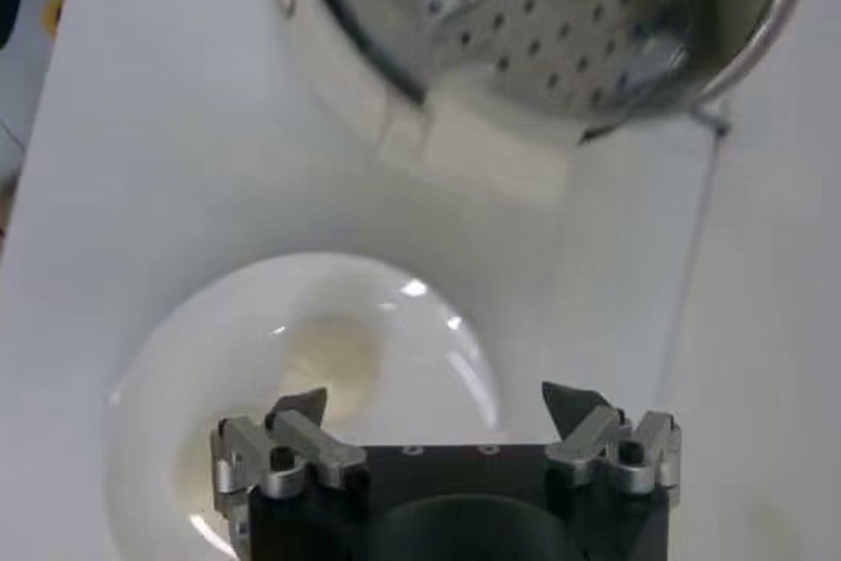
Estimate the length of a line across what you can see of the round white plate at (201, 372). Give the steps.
Real span: about 28.9 cm
Opposite edges: (106, 470), (457, 315)
Span in the image = sqrt((457 - 106)^2 + (470 - 315)^2) = 384 px
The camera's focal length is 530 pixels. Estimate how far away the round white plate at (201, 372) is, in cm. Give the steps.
Distance from the camera = focal length * real span / span in the image = 530 * 28.9 / 384 = 39.9 cm
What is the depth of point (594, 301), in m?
0.525
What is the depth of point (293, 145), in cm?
42.2
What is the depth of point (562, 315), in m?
0.514
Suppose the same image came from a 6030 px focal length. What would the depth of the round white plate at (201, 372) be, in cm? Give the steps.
Distance from the camera = focal length * real span / span in the image = 6030 * 28.9 / 384 = 453.8 cm
